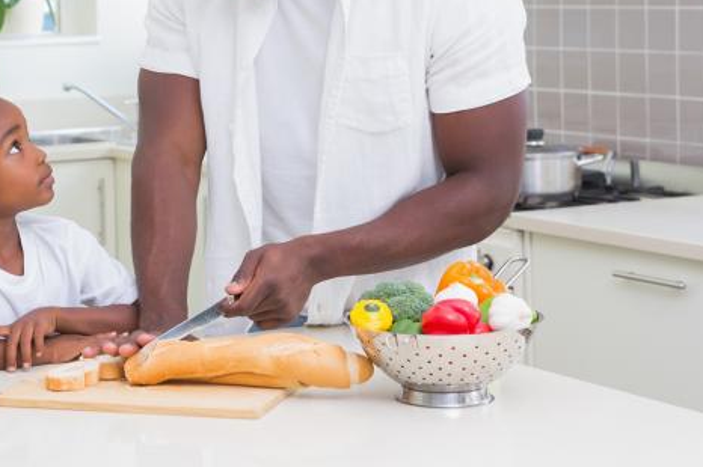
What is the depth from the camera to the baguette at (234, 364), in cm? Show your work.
Opposite edges: (126, 358), (370, 361)
Physical size across the view ≈ 25.6 cm
Size in pixels = √((370 − 126)² + (361 − 358)²) = 244 px
Focal length ≈ 1560 px
Distance from the camera = focal length × physical size ÷ size in pixels = 1560 × 25.6 ÷ 244 = 163.7 cm
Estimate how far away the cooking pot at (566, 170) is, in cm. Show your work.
Opposite edges: (523, 156), (610, 156)
Physical size across the view ≈ 18.7 cm
Size in pixels = 610 − 523 = 87 px
Distance from the camera = focal length × physical size ÷ size in pixels = 1560 × 18.7 ÷ 87 = 335.3 cm
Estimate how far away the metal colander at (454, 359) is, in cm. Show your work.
Opposite edges: (349, 324), (534, 326)
Physical size across the view ≈ 18.3 cm
Size in pixels = √((534 − 349)² + (326 − 324)²) = 185 px
Distance from the camera = focal length × physical size ÷ size in pixels = 1560 × 18.3 ÷ 185 = 154.3 cm
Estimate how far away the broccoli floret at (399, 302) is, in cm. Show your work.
Opposite edges: (361, 299), (432, 299)
Physical size across the view ≈ 7.3 cm
Size in pixels = 432 − 361 = 71 px
Distance from the camera = focal length × physical size ÷ size in pixels = 1560 × 7.3 ÷ 71 = 160.4 cm
